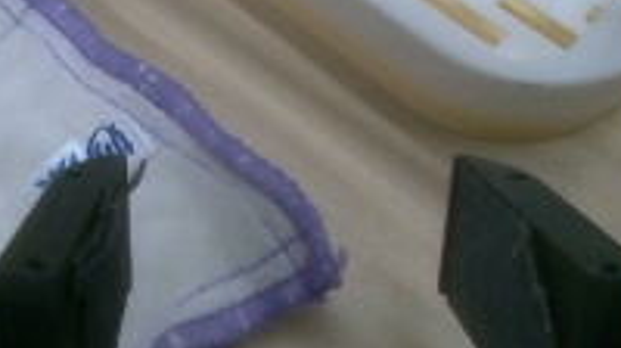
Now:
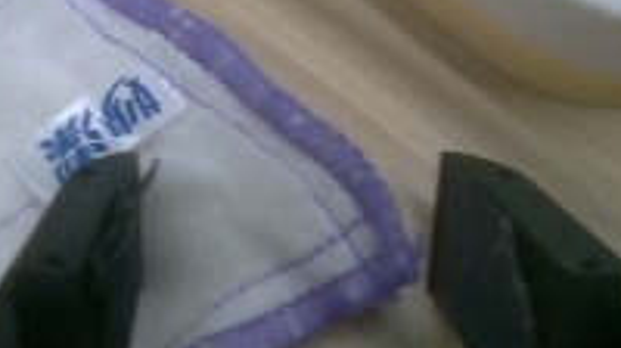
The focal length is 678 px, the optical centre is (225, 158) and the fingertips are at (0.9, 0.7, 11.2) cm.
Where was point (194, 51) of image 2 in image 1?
[158, 101]
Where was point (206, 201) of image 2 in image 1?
[174, 220]
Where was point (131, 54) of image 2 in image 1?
[109, 102]
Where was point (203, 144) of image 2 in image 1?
[170, 177]
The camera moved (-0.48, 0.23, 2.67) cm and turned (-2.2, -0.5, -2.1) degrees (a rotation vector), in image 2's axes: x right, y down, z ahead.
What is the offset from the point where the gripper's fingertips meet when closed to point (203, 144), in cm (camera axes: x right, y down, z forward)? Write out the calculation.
Match in image 1: (170, 177)
Lens distortion: small, but the point shifts too little to triangulate reliably
Depth by eye: about 9.2 cm
Right of the camera = (x - centre x) * depth / focal length = (203 - 225) * 9.2 / 678 = -0.3 cm
Down from the camera = (y - centre y) * depth / focal length = (144 - 158) * 9.2 / 678 = -0.2 cm
From the fingertips = (right, down, depth) - fingertips = (-0.3, -0.2, 9.2) - (0.9, 0.7, 11.2) = (-1.2, -0.9, -2.0) cm
Between the fingers? maybe
